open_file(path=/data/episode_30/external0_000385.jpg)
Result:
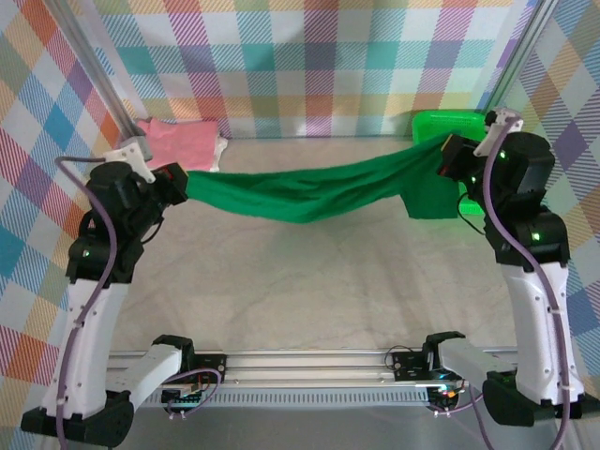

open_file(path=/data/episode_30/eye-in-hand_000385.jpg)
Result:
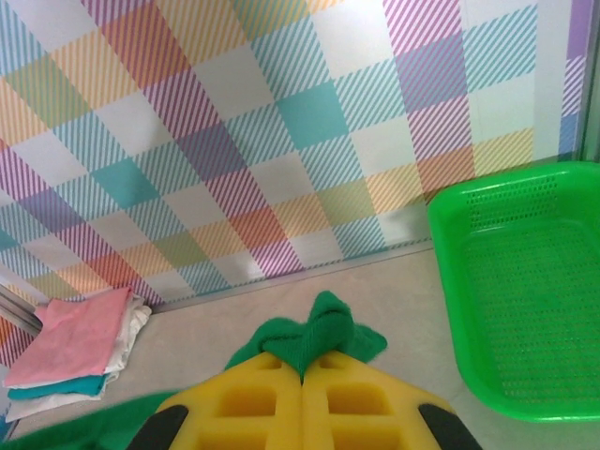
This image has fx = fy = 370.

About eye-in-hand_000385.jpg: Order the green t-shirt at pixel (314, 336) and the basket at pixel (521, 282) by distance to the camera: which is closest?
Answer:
green t-shirt
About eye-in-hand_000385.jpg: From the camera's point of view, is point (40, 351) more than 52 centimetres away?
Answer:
yes
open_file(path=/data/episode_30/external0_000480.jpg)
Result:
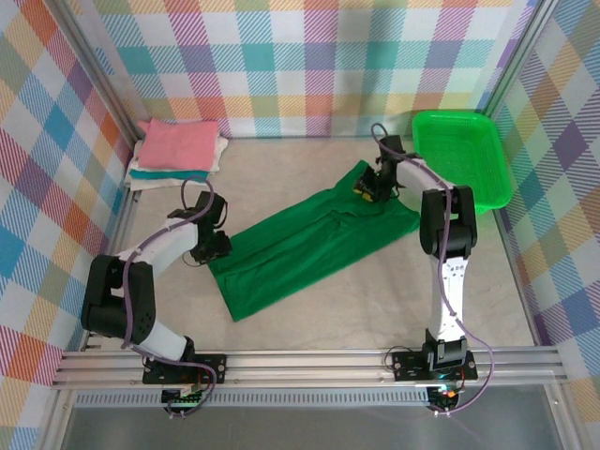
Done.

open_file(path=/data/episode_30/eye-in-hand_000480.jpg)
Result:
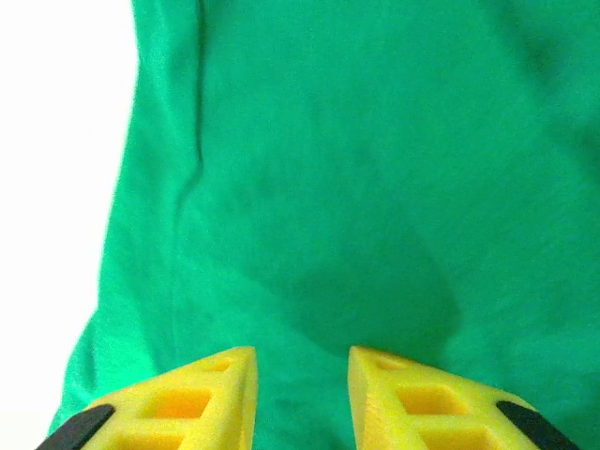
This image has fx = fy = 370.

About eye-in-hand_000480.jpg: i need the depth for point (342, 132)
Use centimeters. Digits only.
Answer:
8.4
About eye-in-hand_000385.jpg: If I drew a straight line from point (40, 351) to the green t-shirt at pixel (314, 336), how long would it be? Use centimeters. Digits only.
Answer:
90.4
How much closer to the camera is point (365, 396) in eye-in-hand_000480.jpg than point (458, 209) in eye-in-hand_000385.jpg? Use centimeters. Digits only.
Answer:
54.2
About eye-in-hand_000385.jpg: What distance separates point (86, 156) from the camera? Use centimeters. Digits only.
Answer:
60.6
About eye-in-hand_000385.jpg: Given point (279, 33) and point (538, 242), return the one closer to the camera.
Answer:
point (279, 33)
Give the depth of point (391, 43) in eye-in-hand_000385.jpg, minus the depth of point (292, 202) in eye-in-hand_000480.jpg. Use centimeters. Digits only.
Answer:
38.8
